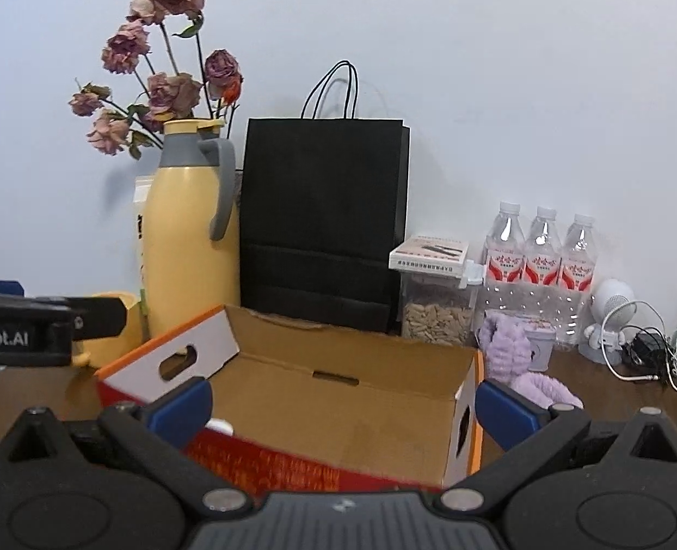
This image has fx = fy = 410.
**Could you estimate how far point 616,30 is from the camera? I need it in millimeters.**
Approximately 469 millimeters

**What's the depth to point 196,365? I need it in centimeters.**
Approximately 44 centimeters

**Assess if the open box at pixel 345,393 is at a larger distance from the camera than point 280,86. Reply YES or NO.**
NO

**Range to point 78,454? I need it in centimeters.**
Approximately 6 centimeters

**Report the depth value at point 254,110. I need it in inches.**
Approximately 27 inches

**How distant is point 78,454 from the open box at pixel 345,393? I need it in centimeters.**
Approximately 41 centimeters

